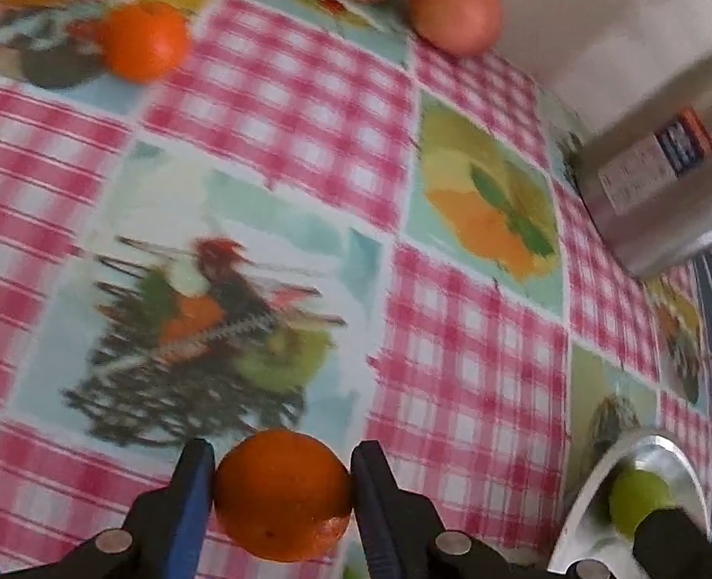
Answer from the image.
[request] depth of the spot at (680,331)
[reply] 350 millimeters
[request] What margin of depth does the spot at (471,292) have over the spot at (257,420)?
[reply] 72 millimeters
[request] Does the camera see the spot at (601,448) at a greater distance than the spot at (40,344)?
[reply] Yes
